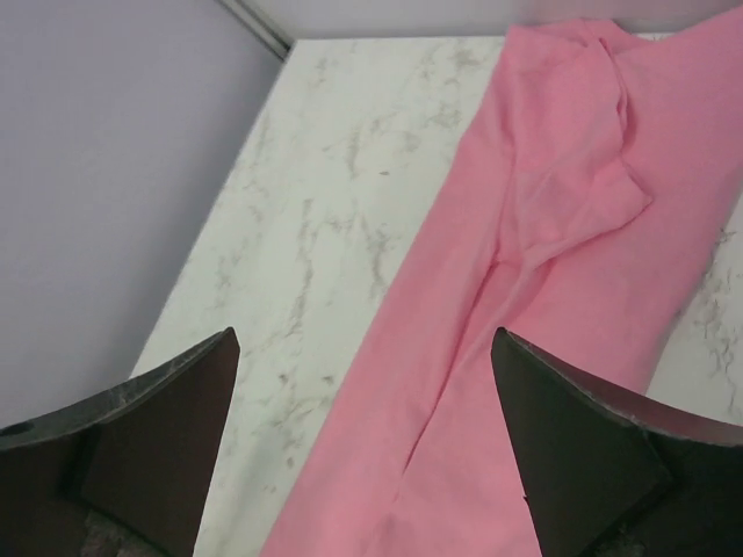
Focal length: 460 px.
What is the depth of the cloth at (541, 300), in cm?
38.4
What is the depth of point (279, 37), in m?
0.703
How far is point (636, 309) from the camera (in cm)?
32.0
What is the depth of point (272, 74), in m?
0.736
